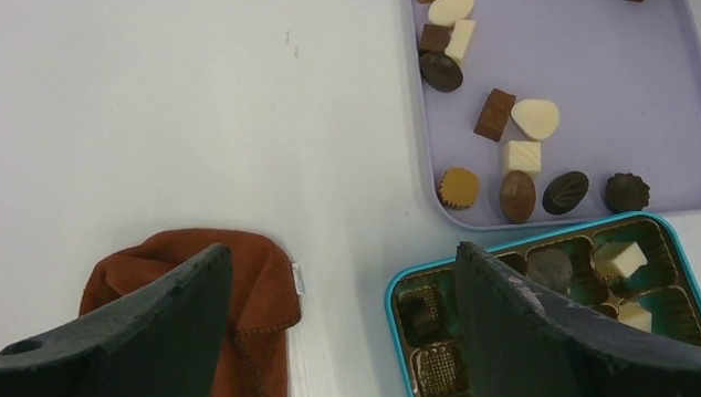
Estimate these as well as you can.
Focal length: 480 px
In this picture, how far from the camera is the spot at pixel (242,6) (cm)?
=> Maybe 41.3 cm.
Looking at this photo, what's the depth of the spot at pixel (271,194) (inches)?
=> 14.5 in, roughly.
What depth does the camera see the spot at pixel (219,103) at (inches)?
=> It's about 15.4 in away.
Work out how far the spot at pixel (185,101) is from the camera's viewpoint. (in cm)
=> That's 39.3 cm.
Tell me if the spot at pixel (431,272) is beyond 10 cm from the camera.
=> Yes.
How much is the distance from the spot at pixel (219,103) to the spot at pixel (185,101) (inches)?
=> approx 1.2 in
